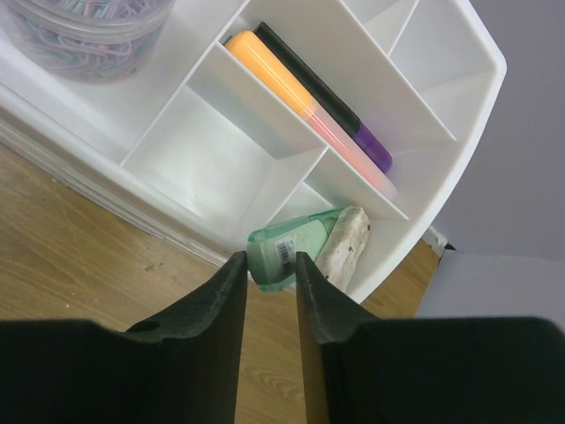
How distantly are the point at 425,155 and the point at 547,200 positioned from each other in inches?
12.35

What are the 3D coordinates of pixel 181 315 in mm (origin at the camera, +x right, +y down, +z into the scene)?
(-24, 24, 82)

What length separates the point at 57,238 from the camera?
308 mm

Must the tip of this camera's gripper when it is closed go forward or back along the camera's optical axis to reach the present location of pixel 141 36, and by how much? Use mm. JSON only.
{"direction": "back", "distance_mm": 29}

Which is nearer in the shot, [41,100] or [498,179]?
[41,100]

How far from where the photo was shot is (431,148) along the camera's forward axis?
0.635 ft

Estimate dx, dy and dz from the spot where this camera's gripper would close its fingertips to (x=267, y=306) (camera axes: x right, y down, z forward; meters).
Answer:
(-0.014, 0.092, 0.268)

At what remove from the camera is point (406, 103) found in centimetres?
17.6

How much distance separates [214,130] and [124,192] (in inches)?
2.13

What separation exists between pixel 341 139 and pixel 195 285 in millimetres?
265

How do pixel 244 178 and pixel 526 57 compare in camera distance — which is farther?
pixel 526 57

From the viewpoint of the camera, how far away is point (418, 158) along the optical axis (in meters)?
0.20

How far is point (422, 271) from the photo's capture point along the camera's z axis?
562 mm

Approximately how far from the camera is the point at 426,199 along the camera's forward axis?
17.7cm

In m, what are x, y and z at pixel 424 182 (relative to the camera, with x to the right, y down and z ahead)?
(0.074, -0.017, 0.184)

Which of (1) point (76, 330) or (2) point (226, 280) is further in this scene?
(2) point (226, 280)

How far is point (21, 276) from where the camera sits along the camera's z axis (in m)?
0.29

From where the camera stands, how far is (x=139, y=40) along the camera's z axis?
0.12 m

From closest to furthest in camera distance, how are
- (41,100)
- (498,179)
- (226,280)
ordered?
(226,280) → (41,100) → (498,179)

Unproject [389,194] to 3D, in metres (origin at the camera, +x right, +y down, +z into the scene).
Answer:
(0.057, -0.010, 0.187)

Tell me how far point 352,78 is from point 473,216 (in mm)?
417

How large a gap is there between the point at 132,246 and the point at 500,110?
0.39 metres

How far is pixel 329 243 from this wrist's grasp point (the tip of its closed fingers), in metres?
0.04

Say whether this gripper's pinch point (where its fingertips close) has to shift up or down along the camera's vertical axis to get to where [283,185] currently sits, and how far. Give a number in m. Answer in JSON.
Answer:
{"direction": "up", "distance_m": 0.033}

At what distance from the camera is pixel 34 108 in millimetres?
118

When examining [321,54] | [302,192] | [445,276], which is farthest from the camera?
[445,276]
